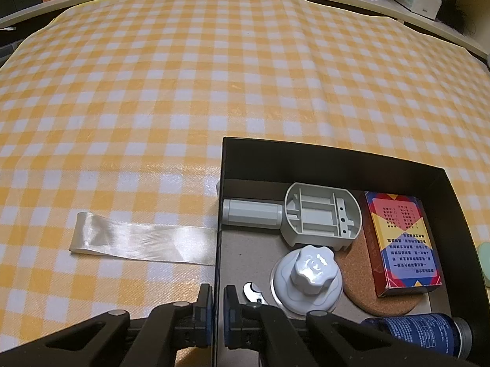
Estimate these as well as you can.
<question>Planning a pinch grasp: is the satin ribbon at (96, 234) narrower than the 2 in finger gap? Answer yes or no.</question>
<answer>Yes</answer>
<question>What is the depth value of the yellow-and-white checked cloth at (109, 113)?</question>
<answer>28.7 cm</answer>
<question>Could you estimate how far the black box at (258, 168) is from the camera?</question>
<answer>22.0 cm</answer>
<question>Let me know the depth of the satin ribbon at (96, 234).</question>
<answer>22.1 cm</answer>
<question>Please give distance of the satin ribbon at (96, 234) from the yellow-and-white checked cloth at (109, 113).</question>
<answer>14.5 cm</answer>
